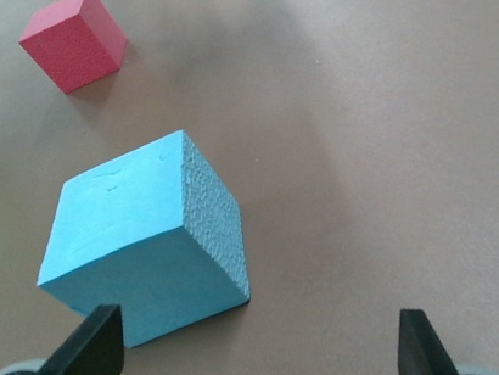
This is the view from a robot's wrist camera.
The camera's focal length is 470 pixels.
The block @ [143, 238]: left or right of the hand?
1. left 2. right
1
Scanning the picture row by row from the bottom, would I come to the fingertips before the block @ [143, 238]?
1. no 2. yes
2
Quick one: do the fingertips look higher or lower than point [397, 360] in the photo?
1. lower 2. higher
2
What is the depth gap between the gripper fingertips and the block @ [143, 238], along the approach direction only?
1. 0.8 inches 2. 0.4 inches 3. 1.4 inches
2
